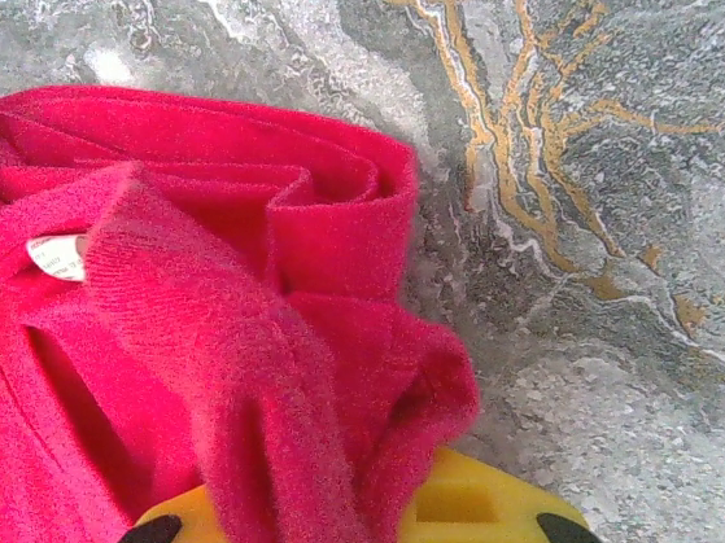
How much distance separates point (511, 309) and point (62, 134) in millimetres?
119

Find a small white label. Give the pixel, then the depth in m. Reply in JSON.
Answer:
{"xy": [60, 257], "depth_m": 0.106}

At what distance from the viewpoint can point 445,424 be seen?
0.08 meters

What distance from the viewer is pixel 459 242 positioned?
0.372ft

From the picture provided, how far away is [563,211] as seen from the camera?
10.4 centimetres

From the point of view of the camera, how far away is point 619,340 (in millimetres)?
103

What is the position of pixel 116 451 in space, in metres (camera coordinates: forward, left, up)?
(0.112, 0.055, -0.041)

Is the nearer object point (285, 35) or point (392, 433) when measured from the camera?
point (392, 433)

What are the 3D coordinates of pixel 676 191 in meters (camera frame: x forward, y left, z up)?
(0.095, -0.059, 0.015)

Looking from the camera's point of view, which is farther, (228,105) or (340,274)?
(228,105)

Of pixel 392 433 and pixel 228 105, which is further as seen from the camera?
pixel 228 105

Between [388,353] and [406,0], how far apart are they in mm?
77

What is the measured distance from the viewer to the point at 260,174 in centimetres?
10.7

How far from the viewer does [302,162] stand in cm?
11.2

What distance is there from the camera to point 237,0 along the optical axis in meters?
0.13

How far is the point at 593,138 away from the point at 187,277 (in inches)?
3.17

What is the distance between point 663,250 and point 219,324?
0.08 metres

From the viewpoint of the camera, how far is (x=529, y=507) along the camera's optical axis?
0.213 feet
